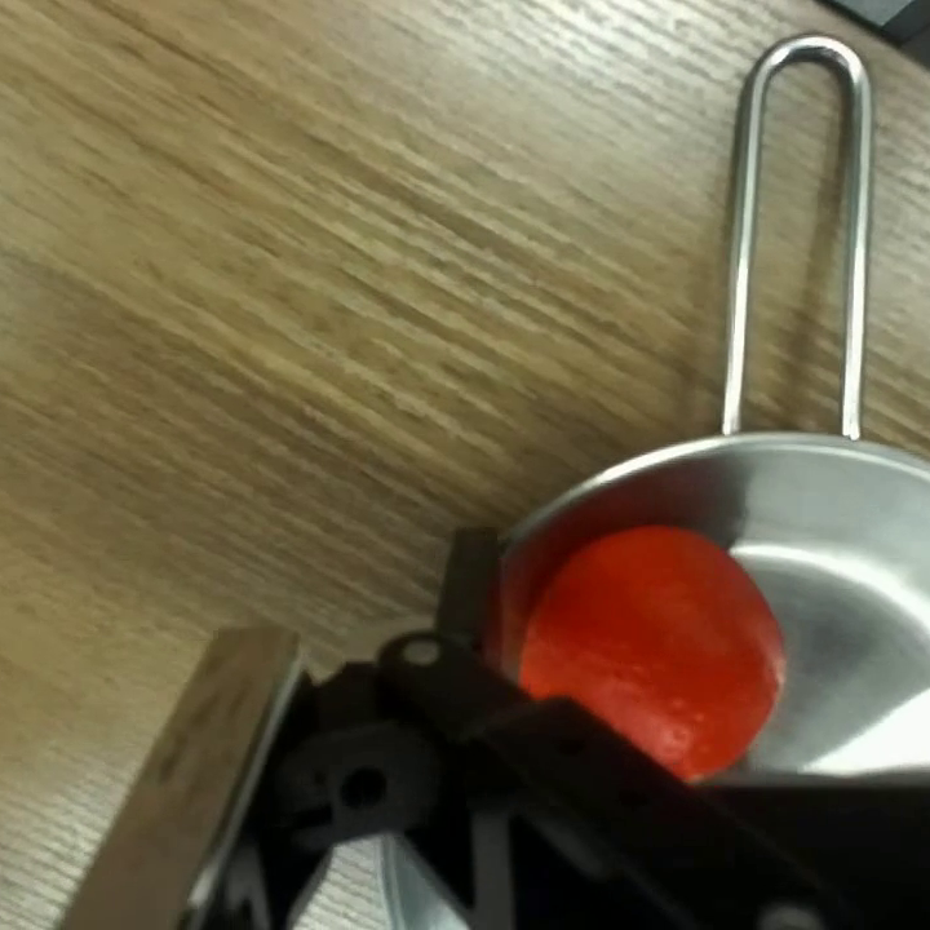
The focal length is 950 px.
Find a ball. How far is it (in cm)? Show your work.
Pixel: (652, 651)
Edges: (545, 575), (776, 703)
Apparent span = sqrt((776 - 545)^2 + (703 - 575)^2) = 264 px
Actual span ≈ 4.7 cm
Distance from the camera = focal length * actual span / apparent span = 950 * 4.7 / 264 = 16.9 cm
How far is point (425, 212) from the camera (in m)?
0.17
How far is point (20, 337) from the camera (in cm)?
17.4
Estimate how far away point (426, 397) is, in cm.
17.7
